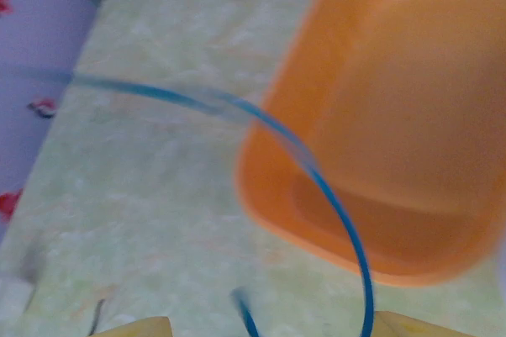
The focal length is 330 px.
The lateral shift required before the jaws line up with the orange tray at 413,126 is 10.9 cm to the right.
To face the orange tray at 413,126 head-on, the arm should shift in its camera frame up.
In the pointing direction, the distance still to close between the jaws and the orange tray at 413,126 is 17.4 cm.
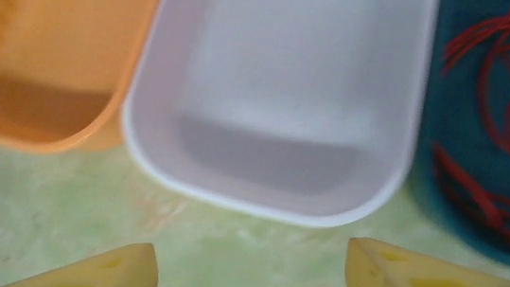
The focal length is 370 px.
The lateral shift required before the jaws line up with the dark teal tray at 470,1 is 16.8 cm to the right.
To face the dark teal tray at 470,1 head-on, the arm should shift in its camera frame up.
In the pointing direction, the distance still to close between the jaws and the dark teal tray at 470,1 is 21.6 cm.
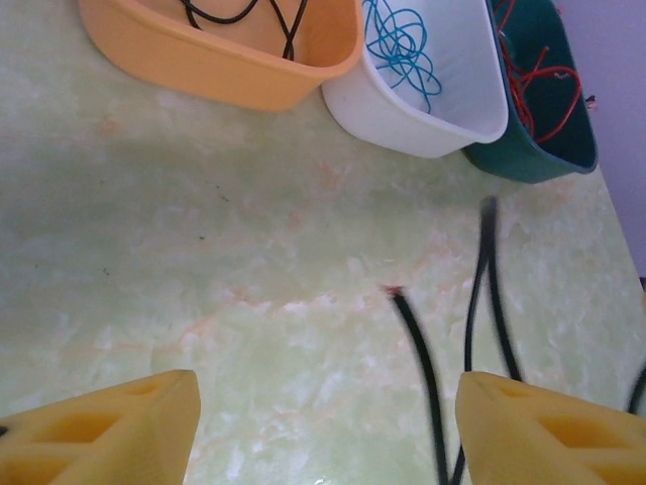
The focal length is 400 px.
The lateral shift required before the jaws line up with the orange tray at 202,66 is 6.8 cm to the left.
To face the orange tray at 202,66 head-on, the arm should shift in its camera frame up.
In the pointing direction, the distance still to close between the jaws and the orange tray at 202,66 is 15.9 cm.
